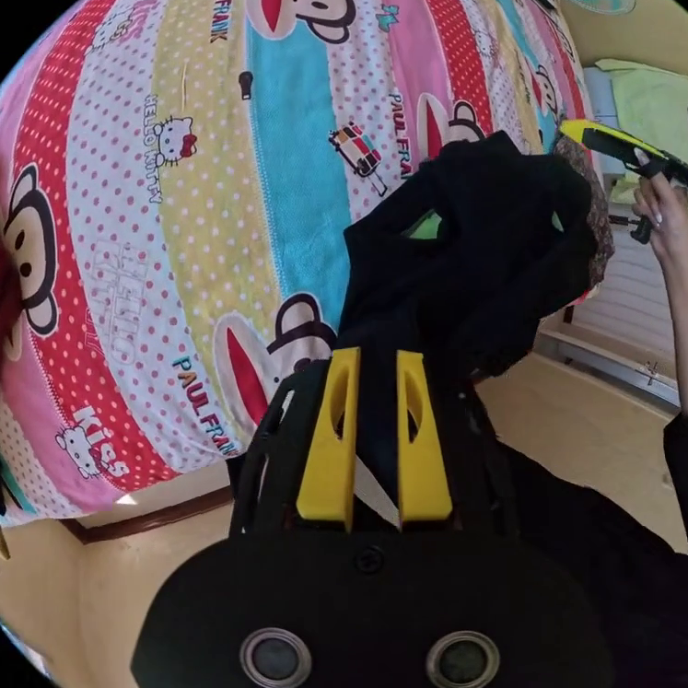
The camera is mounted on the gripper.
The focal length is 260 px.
Prompt: Tell me how far into the scene the surface at (483, 191) sits, measured from the camera. Answer in cm.
Response: 27.6

Prompt: Measure how far the surface at (181, 421) and the surface at (483, 191) are from each other. Answer in cm.
Response: 47.7

Prompt: What's the camera depth reading for the surface at (181, 421), in cm?
Response: 27.4

Prompt: I'd like the distance from the camera to the surface at (241, 345). Answer in cm.
Response: 29.2

Prompt: What is the Euclidean distance between the surface at (324, 340) and the surface at (241, 345), in cm?
Response: 10.3

